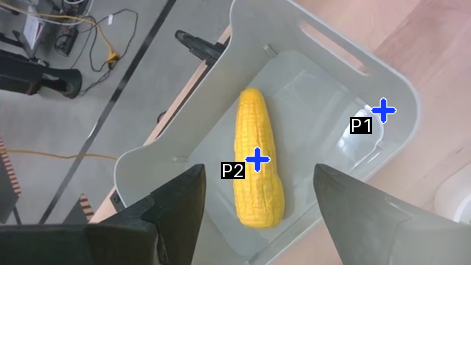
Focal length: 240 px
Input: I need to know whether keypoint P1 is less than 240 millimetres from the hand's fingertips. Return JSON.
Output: {"answer": true}
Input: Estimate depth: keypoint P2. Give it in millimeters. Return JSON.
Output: {"answer_mm": 197}
